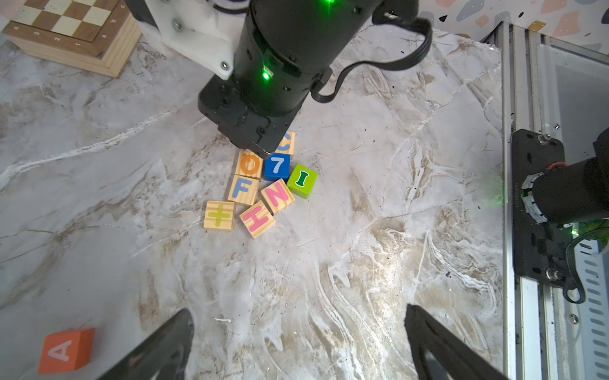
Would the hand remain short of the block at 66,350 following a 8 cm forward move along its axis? nope
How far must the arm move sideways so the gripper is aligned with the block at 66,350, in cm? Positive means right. -21.1
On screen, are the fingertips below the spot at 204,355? nope
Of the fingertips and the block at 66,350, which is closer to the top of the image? the fingertips
